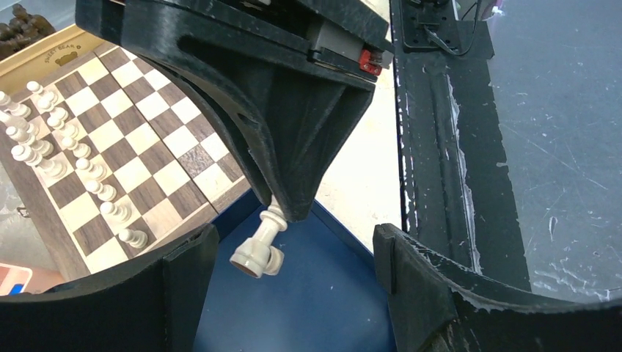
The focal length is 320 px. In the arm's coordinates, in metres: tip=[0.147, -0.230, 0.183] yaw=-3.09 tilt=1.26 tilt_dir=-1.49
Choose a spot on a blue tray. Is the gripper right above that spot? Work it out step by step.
Blue tray: at (314, 308)
Where the gripper would land: (317, 278)
Offset right in the image: about -0.002 m
Offset up in the image: about -0.026 m
Image right, in the arm's axes = (cos(yaw), sin(yaw)) = (cos(-3.09), sin(-3.09)) = (-0.999, -0.052)
Image up, in the arm's axes = (-sin(yaw), cos(yaw)) = (0.052, -0.999)
Move = offset right * image right + offset up * image up = -0.002 * (-0.999, -0.052) + (-0.026) * (0.052, -0.999) = (0.001, 0.026) m
Goal = tip + move = (0.147, -0.230) + (0.001, 0.026) = (0.148, -0.204) m
Length of the move = sqrt(0.001^2 + 0.026^2) = 0.026 m
Lined up (within 0.02 m)? 0.026 >= 0.02, so no
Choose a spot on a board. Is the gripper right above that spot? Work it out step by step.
Board: at (177, 181)
Where the gripper would land: (317, 278)
Offset right in the image: about -0.140 m
Offset up in the image: about 0.090 m
Image right, in the arm's axes = (cos(yaw), sin(yaw)) = (cos(-3.09), sin(-3.09)) = (-0.999, -0.052)
Image up, in the arm's axes = (-sin(yaw), cos(yaw)) = (0.052, -0.999)
Move = offset right * image right + offset up * image up = -0.140 * (-0.999, -0.052) + 0.090 * (0.052, -0.999) = (0.145, -0.083) m
Goal = tip + move = (0.147, -0.230) + (0.145, -0.083) = (0.292, -0.313) m
Length of the move = sqrt(0.145^2 + (-0.083)^2) = 0.167 m
Lined up (within 0.02 m)? 0.167 >= 0.02, so no
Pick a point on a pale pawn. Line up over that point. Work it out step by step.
Pale pawn: at (135, 237)
Where the gripper would land: (317, 278)
Offset right in the image: about -0.162 m
Offset up in the image: about 0.029 m
Image right, in the arm's axes = (cos(yaw), sin(yaw)) = (cos(-3.09), sin(-3.09)) = (-0.999, -0.052)
Image up, in the arm's axes = (-sin(yaw), cos(yaw)) = (0.052, -0.999)
Move = offset right * image right + offset up * image up = -0.162 * (-0.999, -0.052) + 0.029 * (0.052, -0.999) = (0.163, -0.021) m
Goal = tip + move = (0.147, -0.230) + (0.163, -0.021) = (0.310, -0.251) m
Length of the move = sqrt(0.163^2 + (-0.021)^2) = 0.164 m
Lined up already (within 0.02 m)? 0.164 >= 0.02, so no
